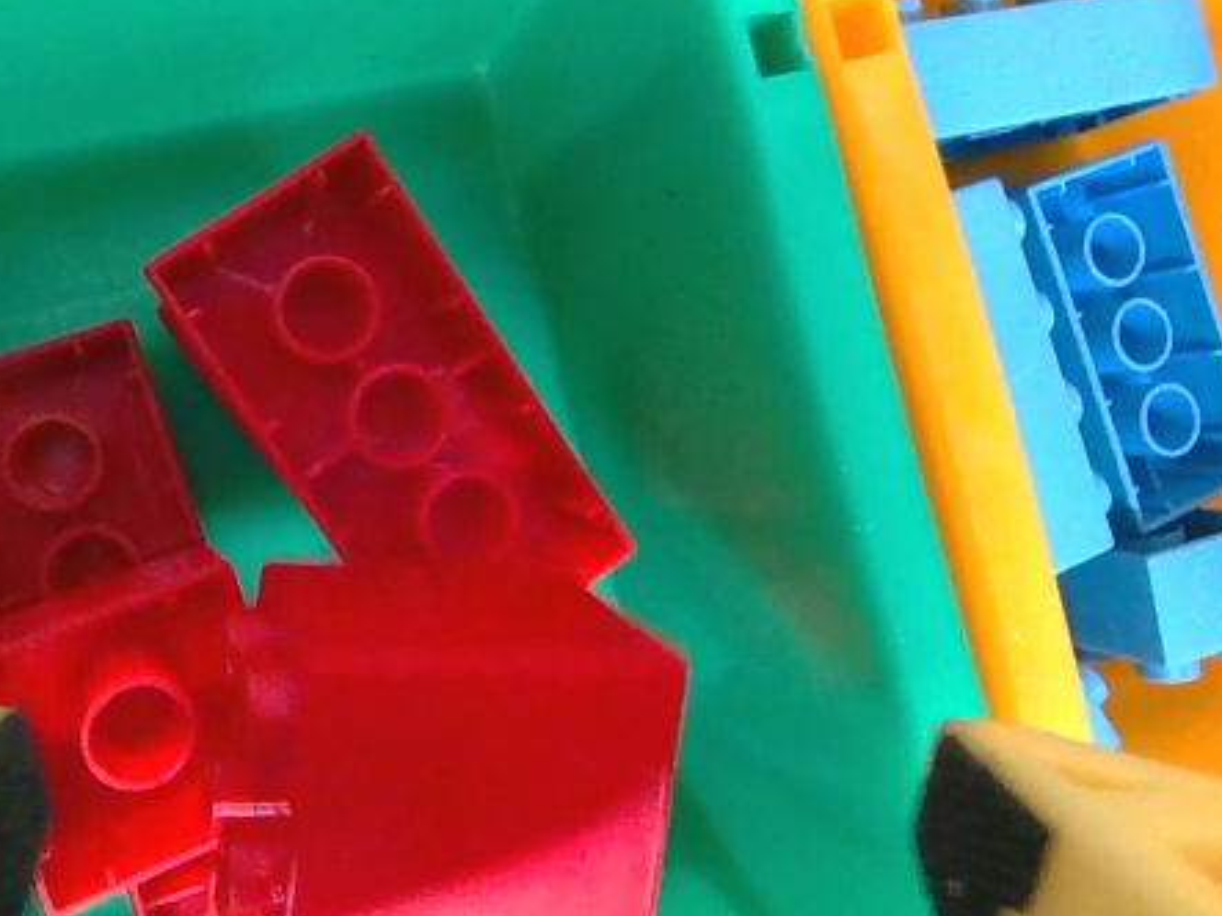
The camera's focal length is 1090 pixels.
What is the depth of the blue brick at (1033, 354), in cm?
17.5
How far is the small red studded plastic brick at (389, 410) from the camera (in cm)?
13.7
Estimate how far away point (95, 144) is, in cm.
17.1
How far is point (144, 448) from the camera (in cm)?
14.6
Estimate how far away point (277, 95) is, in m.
0.17
